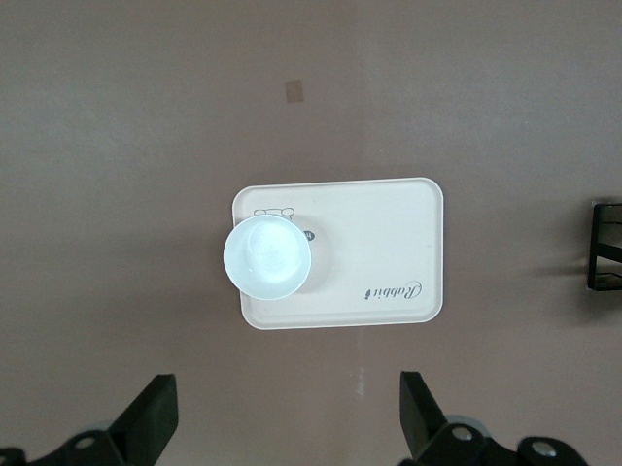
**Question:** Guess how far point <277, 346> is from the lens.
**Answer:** roughly 595 mm

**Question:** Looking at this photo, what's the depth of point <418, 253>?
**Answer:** roughly 564 mm

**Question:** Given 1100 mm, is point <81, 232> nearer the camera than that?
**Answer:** yes

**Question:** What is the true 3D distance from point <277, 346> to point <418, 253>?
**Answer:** roughly 261 mm

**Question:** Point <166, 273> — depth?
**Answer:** roughly 577 mm

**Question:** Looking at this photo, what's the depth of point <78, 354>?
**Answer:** roughly 603 mm

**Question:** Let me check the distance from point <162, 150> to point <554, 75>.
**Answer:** roughly 563 mm

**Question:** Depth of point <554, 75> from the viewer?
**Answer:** roughly 518 mm

